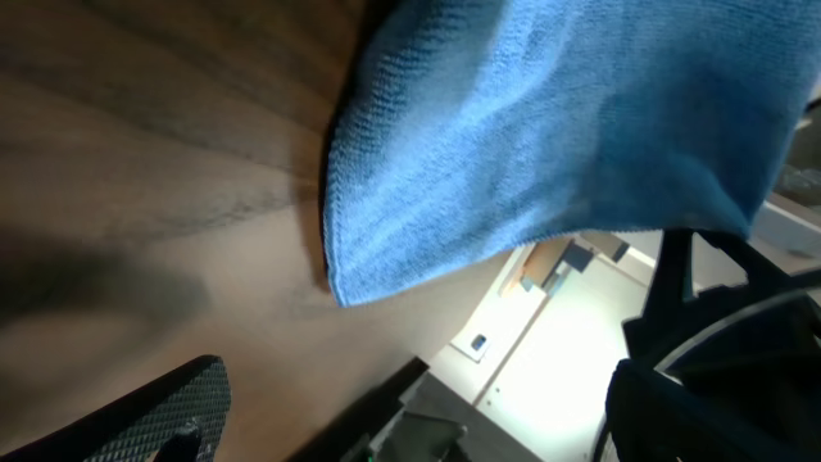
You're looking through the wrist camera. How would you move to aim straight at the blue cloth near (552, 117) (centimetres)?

right by 6.1 cm, up by 3.7 cm

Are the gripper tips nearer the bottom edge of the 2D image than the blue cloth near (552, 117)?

yes

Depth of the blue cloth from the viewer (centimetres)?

about 18.2 cm

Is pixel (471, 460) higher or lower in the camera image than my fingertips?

lower

